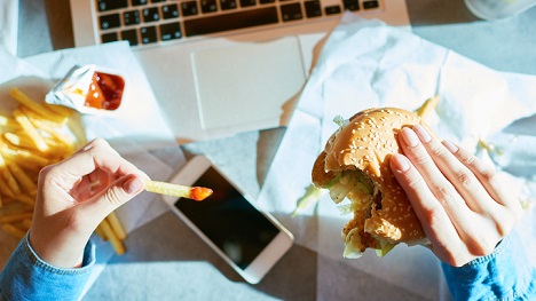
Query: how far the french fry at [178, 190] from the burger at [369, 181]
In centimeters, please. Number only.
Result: 16
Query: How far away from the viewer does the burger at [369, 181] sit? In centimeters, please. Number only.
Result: 66
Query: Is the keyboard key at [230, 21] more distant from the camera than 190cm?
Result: Nope
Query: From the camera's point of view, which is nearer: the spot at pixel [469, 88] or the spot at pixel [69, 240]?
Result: spot at pixel [69, 240]
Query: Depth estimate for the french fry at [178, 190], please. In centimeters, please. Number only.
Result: 62
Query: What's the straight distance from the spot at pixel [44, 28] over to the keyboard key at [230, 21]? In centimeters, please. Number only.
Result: 19
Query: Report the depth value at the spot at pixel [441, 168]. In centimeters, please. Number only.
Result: 64
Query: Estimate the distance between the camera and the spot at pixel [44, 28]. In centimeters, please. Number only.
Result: 79
